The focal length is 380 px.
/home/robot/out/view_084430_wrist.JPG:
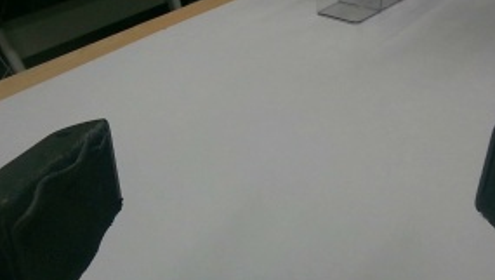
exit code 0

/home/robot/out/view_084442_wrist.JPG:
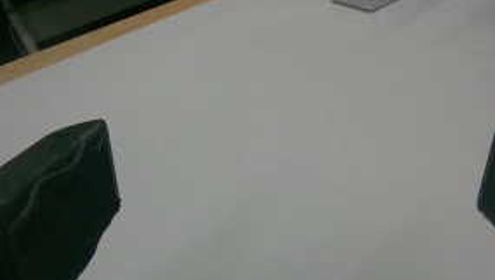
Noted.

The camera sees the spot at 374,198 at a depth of 0.20 m.
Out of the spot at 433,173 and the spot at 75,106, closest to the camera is the spot at 433,173.
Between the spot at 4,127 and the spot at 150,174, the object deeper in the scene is the spot at 4,127.
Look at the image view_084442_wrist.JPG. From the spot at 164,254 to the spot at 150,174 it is 0.06 m.
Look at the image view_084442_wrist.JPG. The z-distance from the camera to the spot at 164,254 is 0.19 m.
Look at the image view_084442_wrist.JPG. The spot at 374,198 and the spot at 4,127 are 0.28 m apart.
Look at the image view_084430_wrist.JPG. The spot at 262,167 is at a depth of 0.24 m.
